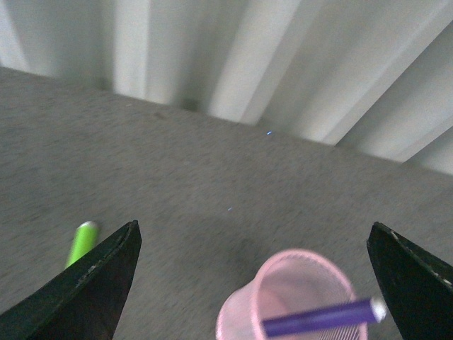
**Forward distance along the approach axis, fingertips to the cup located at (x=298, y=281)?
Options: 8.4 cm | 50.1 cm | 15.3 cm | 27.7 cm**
8.4 cm

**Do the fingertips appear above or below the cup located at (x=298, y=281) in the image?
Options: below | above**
above

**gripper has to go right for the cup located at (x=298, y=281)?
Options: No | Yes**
Yes

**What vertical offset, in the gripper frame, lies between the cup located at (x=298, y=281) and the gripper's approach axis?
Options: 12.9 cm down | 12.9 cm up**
12.9 cm down

